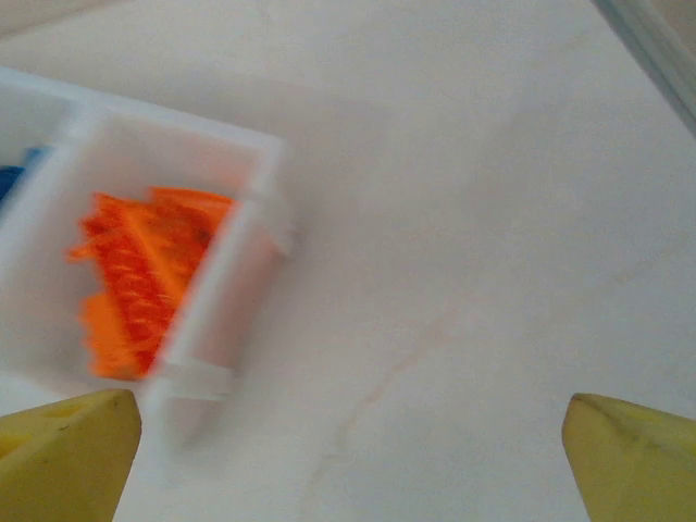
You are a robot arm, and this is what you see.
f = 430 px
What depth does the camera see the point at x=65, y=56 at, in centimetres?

About 37.6 cm

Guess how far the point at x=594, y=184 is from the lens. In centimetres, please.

About 26.9 cm

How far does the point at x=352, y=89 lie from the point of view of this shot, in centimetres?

About 32.0 cm

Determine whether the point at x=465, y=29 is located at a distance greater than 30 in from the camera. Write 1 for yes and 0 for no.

0

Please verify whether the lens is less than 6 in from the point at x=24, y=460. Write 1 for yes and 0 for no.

1

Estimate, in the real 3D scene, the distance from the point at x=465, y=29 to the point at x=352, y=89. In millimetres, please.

About 101 mm

